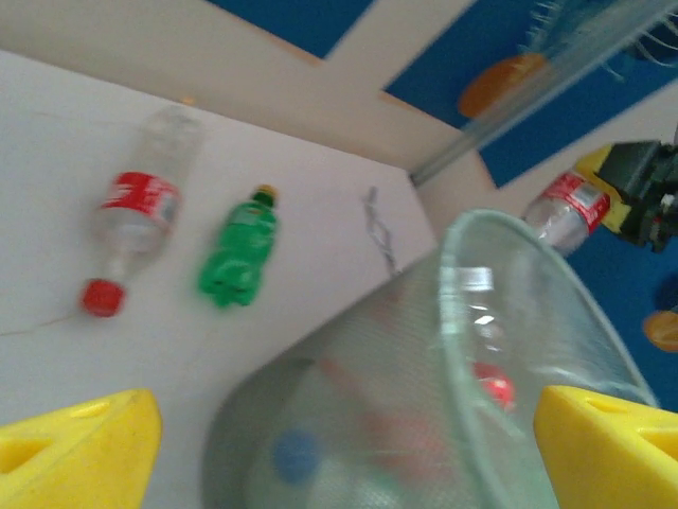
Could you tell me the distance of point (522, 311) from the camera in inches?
12.56

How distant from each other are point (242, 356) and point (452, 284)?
0.929 ft

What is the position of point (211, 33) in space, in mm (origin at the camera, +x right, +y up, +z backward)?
(-150, 258, -483)

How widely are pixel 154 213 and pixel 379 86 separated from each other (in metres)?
0.432

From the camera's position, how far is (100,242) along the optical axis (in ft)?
1.244

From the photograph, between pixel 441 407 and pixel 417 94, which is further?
pixel 417 94

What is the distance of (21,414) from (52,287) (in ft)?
0.320

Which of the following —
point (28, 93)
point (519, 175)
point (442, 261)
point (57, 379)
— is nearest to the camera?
point (442, 261)

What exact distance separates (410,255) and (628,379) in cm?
43.6

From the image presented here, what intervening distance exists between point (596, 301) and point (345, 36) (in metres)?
0.578

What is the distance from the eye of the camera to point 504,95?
2.554ft

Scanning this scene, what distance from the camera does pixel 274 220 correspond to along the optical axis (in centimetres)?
46.2

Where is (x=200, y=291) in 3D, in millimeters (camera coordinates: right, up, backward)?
(-142, -38, -424)

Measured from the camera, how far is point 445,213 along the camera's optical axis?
2.937ft

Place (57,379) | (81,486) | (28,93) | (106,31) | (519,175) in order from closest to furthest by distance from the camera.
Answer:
(81,486), (57,379), (28,93), (106,31), (519,175)

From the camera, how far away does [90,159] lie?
41.1 cm

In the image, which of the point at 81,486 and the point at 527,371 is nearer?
the point at 81,486

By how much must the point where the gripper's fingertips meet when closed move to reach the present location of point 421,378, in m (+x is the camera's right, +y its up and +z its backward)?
(0.039, -0.026, -0.111)

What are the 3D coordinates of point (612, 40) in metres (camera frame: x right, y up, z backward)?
(0.452, 0.352, -0.683)

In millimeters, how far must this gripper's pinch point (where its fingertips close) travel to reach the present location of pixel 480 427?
108

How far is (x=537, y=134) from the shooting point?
2.533 feet

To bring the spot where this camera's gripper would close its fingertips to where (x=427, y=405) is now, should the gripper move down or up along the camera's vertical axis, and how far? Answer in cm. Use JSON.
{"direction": "down", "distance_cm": 3.7}

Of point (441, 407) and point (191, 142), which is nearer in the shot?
point (441, 407)

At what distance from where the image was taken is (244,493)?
0.321 m

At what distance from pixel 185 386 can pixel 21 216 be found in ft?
0.653

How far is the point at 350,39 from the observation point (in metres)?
0.554

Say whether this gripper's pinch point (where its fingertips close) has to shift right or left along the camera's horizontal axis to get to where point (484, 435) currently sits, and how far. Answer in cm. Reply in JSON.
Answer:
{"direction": "right", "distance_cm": 6.0}
